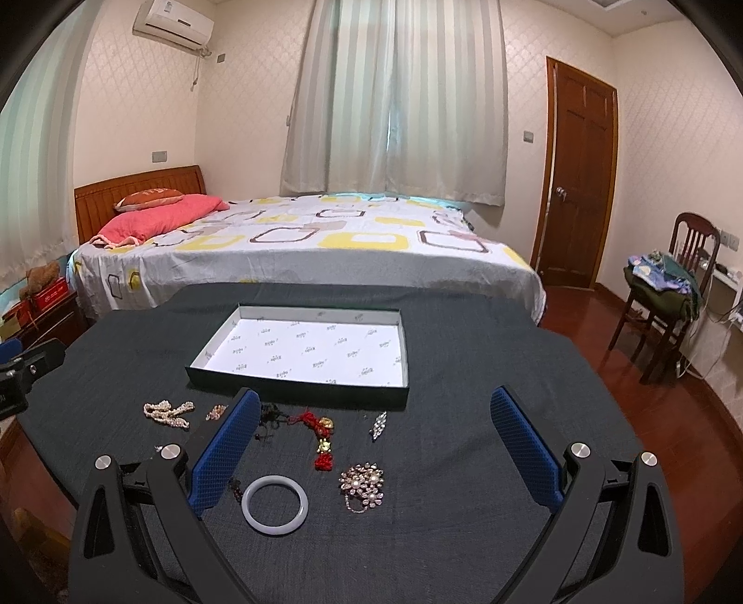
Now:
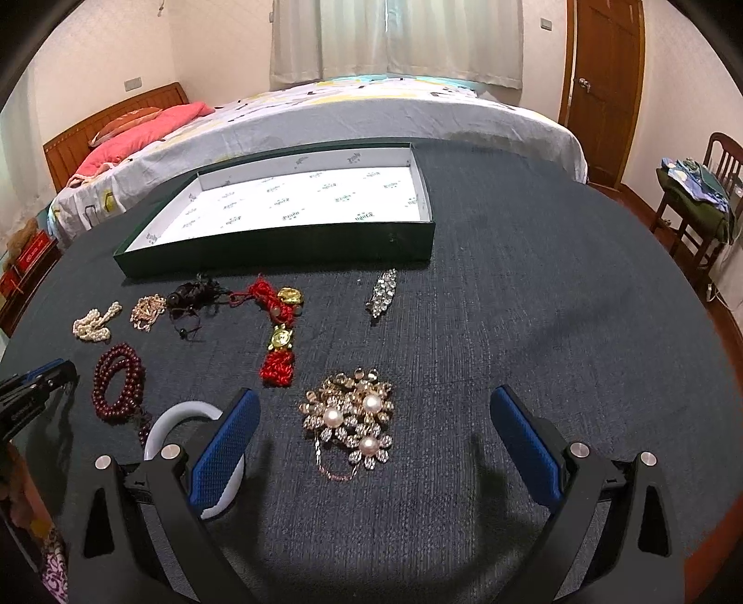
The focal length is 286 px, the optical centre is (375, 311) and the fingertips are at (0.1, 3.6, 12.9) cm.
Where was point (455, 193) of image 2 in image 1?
[427, 348]
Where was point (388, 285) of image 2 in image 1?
[382, 421]
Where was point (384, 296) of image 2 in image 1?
[379, 427]
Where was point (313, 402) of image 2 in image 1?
[345, 477]
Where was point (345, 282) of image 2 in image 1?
[357, 417]
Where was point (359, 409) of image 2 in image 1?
[367, 481]
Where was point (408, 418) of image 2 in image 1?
[390, 486]
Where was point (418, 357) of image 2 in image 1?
[397, 458]
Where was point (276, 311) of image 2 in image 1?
[320, 431]
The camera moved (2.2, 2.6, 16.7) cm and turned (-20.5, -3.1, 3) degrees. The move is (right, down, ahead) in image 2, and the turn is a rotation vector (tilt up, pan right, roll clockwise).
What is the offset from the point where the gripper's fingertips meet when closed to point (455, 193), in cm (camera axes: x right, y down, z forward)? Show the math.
Match in image 1: (427, 348)
Lens distortion: too large to triangulate
Depth ≈ 30.1 cm
Right of the camera ≈ 9.3 cm
Down from the camera ≈ -13.7 cm
From the fingertips = (right, down, depth) - fingertips = (9.3, -13.7, 30.1) - (0.1, 3.6, 12.9) = (9.2, -17.3, 17.2) cm
Is that point where the fingertips would close? no
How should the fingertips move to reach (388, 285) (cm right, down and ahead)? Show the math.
Match in image 1: (382, 421)
Lens distortion: too large to triangulate
Depth ≈ 19.0 cm
Right of the camera = (x - centre x) · depth / focal length = (388 - 375) · 19.0 / 286 = 0.9 cm
Down from the camera = (y - centre y) · depth / focal length = (285 - 311) · 19.0 / 286 = -1.7 cm
From the fingertips = (right, down, depth) - fingertips = (0.9, -1.7, 19.0) - (0.1, 3.6, 12.9) = (0.8, -5.3, 6.1) cm
Is that point where the fingertips would close? no
